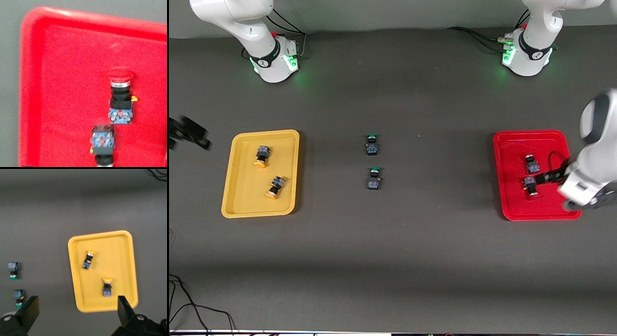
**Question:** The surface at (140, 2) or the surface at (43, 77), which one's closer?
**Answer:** surface at (140, 2)

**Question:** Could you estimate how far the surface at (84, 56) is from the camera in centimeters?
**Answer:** 37.1

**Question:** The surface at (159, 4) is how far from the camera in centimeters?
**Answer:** 32.8

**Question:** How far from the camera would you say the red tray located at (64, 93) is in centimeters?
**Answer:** 39.5

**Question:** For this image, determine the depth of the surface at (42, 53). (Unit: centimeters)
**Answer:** 38.3

